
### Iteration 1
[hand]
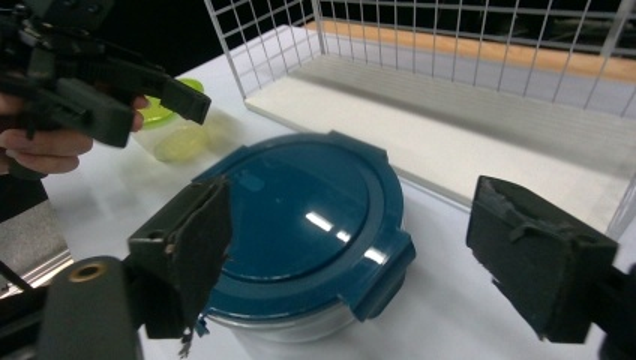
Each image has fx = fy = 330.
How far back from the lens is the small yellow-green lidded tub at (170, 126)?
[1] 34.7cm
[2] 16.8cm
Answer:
1
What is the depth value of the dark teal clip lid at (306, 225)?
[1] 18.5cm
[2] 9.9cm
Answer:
1
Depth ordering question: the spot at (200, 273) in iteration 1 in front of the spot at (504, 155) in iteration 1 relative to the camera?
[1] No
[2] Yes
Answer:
2
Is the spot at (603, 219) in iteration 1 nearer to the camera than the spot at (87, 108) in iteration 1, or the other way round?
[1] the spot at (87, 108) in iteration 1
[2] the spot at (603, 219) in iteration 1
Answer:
1

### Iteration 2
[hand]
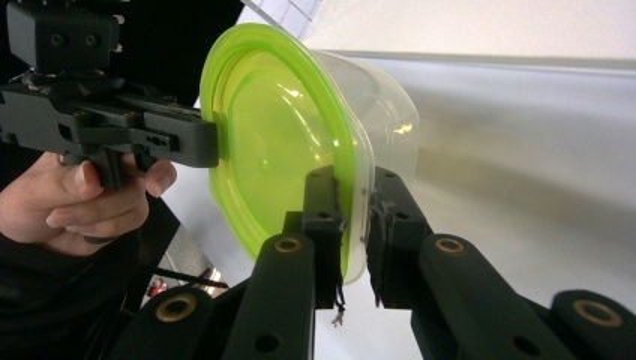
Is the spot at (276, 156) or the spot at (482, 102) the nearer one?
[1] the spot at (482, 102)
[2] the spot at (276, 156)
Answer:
2
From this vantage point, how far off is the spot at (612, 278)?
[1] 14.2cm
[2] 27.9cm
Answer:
1
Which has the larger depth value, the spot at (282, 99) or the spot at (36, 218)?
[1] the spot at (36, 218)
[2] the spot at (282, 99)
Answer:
1

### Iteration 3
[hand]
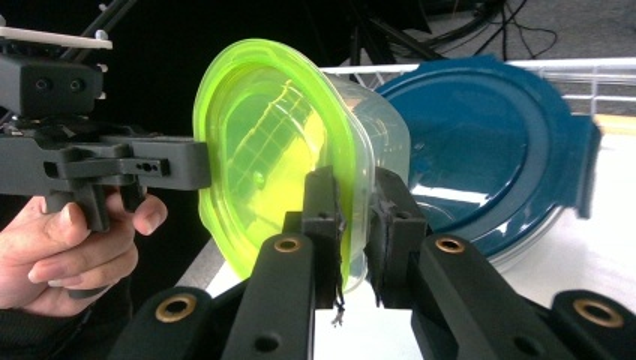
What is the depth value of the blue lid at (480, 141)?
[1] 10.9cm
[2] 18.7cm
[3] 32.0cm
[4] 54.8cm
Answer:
2
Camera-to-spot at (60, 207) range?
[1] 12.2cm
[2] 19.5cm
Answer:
2
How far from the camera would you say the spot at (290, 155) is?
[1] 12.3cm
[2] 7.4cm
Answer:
1
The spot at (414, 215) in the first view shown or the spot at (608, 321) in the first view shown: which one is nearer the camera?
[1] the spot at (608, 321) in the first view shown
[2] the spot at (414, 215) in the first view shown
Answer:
1
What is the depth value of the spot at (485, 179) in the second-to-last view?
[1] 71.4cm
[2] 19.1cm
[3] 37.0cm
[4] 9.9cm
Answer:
2
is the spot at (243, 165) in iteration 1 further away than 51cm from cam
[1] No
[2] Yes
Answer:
1
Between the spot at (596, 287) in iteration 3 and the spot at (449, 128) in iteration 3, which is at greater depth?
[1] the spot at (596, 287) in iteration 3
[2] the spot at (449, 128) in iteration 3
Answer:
1
